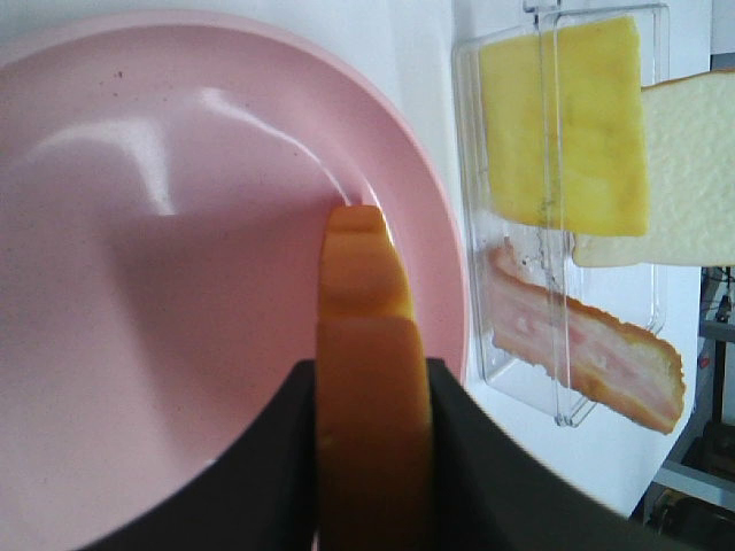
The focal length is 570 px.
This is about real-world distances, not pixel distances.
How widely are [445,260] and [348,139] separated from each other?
6.2cm

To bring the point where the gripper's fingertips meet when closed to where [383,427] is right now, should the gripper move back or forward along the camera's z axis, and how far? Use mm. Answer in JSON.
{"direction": "back", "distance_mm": 33}

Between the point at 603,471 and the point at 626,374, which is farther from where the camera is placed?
the point at 603,471

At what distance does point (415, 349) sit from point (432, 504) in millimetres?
24

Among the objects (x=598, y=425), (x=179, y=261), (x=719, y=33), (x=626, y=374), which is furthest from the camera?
(x=719, y=33)

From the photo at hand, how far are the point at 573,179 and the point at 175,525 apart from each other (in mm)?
207

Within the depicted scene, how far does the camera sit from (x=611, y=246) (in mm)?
336

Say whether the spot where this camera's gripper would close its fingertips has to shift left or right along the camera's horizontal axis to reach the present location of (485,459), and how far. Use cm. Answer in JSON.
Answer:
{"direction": "right", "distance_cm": 1.7}

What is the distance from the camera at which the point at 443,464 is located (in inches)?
3.50

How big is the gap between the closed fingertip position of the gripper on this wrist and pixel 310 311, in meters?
0.087

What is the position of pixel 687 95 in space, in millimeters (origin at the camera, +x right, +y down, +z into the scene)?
(165, -79, 293)

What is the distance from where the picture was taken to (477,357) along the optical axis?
0.992 ft

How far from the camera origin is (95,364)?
0.503 ft

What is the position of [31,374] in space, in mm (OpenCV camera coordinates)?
(-83, 31, 142)

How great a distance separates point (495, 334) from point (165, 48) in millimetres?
213

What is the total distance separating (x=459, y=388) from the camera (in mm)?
103

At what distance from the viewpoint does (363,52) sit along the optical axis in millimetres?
218

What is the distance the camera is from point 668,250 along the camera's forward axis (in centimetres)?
32.0

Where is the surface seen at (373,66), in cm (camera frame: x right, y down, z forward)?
(0.3, -7.3, 22.3)

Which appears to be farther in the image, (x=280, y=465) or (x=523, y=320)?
(x=523, y=320)

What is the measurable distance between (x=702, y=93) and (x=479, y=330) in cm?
16.4

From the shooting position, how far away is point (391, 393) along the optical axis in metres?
0.091

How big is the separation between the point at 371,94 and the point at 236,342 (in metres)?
0.090

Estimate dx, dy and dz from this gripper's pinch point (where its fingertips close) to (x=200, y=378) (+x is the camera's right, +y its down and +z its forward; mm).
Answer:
(-51, 8, 56)

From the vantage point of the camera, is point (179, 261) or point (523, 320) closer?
point (179, 261)

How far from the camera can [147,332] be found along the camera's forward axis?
16.2 cm

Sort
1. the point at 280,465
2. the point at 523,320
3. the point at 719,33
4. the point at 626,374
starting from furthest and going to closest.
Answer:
the point at 719,33
the point at 523,320
the point at 626,374
the point at 280,465
